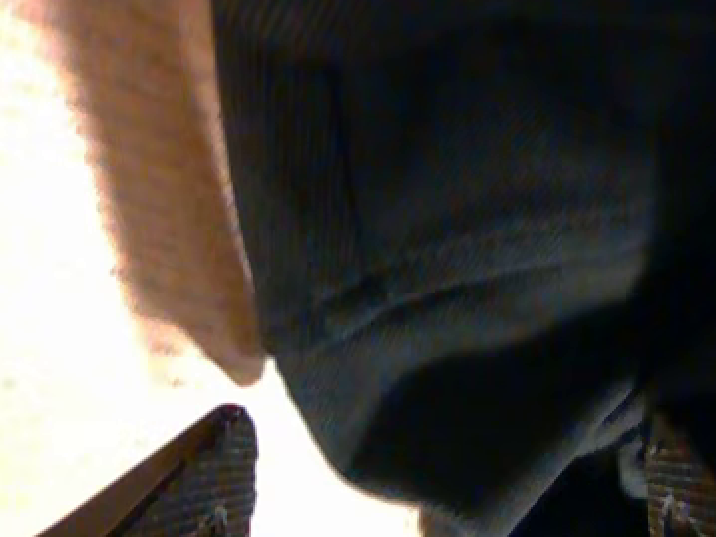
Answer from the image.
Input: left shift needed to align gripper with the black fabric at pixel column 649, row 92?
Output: No
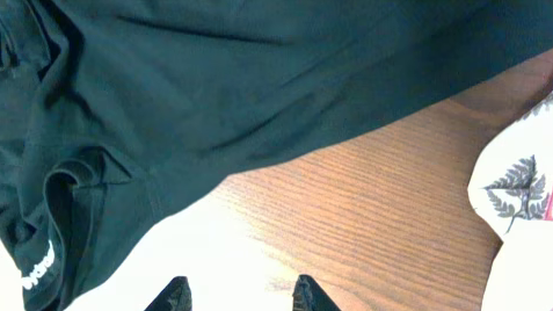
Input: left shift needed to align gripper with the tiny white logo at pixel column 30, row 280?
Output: Yes
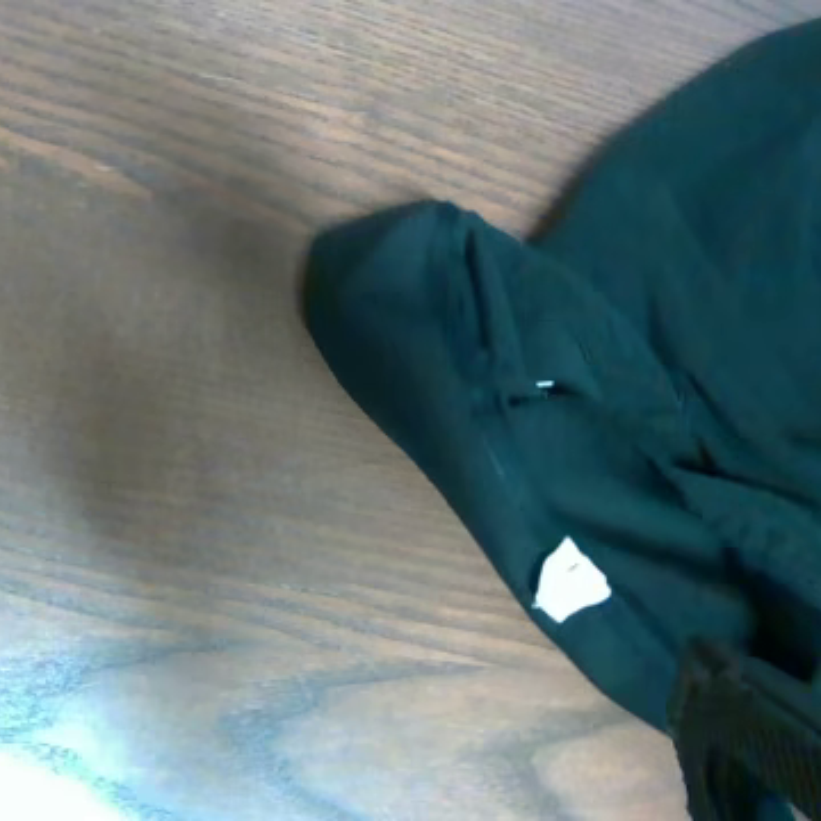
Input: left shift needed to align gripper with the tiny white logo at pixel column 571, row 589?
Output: No
